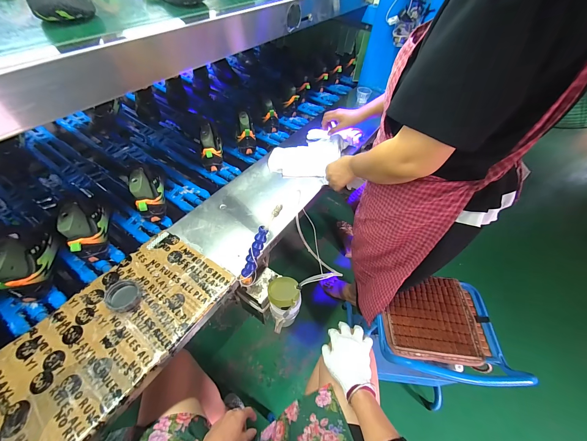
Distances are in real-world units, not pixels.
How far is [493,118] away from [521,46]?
0.090 meters

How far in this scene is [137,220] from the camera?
2.278 feet

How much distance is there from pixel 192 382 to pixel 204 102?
3.510ft

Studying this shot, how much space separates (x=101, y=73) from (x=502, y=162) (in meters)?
0.709

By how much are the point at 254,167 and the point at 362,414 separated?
691 millimetres

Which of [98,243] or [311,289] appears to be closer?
[98,243]

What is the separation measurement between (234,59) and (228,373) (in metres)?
1.505

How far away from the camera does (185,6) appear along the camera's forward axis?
56.6cm

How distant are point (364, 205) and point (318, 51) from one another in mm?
953

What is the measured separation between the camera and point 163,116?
3.577 feet

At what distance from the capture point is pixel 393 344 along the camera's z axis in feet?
2.447

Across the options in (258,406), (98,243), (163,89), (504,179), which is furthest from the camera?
(163,89)

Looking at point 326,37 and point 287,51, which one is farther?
point 287,51

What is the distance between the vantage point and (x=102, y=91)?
0.445 metres

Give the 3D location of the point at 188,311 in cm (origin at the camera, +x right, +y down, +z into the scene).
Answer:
(-21.8, 18.8, 52.2)

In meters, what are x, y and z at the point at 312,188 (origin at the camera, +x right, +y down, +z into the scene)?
(0.057, -0.098, 0.770)

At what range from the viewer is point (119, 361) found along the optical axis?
0.460 meters

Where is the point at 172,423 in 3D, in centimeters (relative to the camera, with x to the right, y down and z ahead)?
(-23.8, 39.8, 49.6)

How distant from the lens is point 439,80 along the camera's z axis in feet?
1.186

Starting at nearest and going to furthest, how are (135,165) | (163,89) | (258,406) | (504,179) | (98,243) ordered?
(504,179), (98,243), (135,165), (258,406), (163,89)

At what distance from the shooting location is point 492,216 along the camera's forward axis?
0.540 meters

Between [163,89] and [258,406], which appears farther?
[163,89]

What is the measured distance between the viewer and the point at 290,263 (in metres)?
1.358
